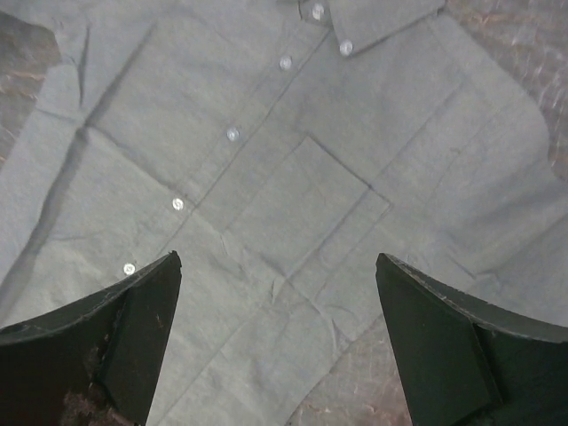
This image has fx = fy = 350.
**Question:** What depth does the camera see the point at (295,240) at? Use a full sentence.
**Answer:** From the viewpoint of this photo, the point at (295,240) is 34.6 cm away.

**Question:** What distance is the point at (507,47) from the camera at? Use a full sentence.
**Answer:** Relative to the camera, the point at (507,47) sits at a depth of 32.6 cm.

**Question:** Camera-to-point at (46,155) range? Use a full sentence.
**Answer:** The range from the camera to the point at (46,155) is 36.8 cm.

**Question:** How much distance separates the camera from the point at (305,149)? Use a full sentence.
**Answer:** Seen from the camera, the point at (305,149) lies at a depth of 34.3 cm.

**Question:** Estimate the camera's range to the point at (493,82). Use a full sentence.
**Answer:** In this image, the depth of the point at (493,82) is roughly 32.6 cm.

